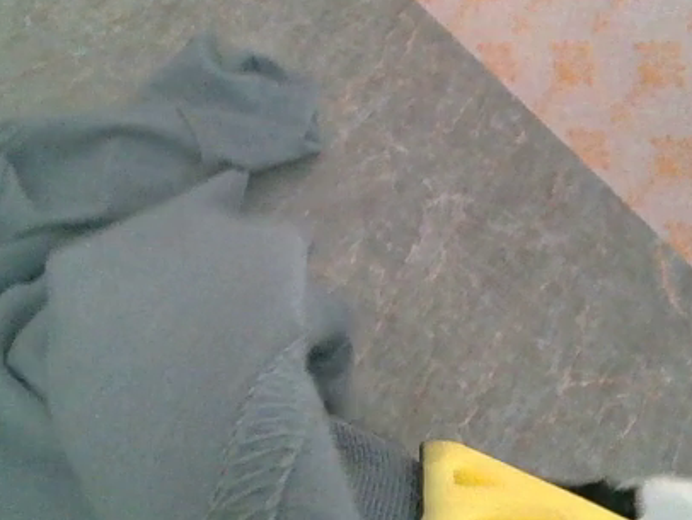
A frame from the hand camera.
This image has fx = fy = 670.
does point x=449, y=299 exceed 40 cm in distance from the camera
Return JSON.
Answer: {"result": true}
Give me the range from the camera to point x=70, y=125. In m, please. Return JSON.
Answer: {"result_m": 0.465}
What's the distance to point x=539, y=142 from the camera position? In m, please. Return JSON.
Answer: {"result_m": 0.638}
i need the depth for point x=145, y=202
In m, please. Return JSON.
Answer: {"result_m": 0.452}
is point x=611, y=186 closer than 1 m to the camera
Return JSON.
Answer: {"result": true}
